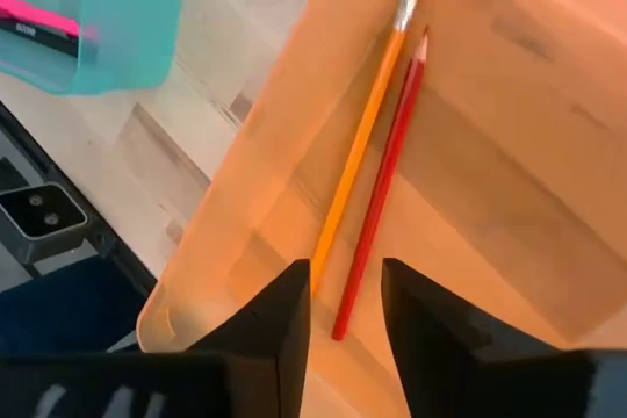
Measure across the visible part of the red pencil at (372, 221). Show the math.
Real span ~ 17.7 cm
Opposite edges: (338, 339), (427, 32)
Apparent span = sqrt((427 - 338)**2 + (339 - 32)**2) = 320 px
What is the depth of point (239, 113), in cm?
22.5
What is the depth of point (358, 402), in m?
0.24
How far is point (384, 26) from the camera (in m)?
0.18
